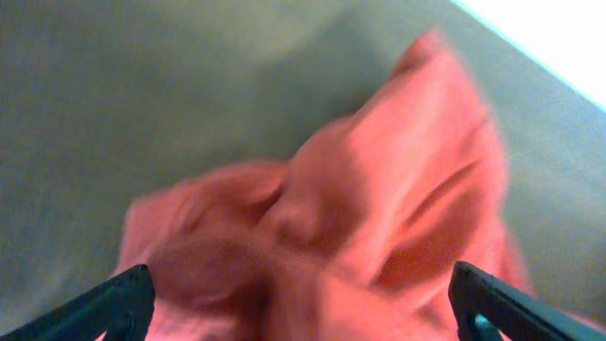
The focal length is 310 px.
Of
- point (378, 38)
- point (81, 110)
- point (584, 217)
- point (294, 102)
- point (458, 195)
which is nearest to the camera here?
point (81, 110)

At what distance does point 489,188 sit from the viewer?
0.490 feet

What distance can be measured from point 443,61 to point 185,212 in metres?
0.142

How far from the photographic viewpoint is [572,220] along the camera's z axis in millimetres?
257

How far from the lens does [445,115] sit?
15.1 centimetres

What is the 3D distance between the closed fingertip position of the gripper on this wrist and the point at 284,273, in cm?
0.6

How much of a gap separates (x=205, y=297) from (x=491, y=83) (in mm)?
272

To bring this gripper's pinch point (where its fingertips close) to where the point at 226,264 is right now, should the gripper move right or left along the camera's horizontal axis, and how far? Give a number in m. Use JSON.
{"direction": "left", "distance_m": 0.025}

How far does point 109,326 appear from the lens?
7.5cm

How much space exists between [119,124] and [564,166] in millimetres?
344

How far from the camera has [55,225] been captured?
11.4cm

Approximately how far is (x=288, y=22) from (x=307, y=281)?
15.1 cm

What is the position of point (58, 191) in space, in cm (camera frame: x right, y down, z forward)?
(-9.5, 0.8, 11.7)

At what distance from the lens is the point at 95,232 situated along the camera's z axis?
119 mm

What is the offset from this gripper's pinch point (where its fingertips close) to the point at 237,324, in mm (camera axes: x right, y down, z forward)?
(-21, 18, 8)

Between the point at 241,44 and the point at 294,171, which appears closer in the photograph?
the point at 294,171

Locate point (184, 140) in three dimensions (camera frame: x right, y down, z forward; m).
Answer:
(-0.055, -0.014, 0.142)

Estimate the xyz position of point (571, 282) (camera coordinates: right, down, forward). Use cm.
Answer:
(20.7, 8.6, 23.5)

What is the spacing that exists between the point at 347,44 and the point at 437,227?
0.417ft

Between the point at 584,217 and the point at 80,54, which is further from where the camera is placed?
the point at 584,217

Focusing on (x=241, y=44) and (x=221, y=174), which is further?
(x=241, y=44)

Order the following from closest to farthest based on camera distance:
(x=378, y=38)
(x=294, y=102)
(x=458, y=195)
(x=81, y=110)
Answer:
(x=81, y=110) → (x=458, y=195) → (x=294, y=102) → (x=378, y=38)

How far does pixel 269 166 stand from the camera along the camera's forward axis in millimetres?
145

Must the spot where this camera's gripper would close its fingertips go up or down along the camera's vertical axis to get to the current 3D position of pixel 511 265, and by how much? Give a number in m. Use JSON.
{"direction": "down", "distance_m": 0.021}

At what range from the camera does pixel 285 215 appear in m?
0.137

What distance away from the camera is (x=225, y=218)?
133 millimetres
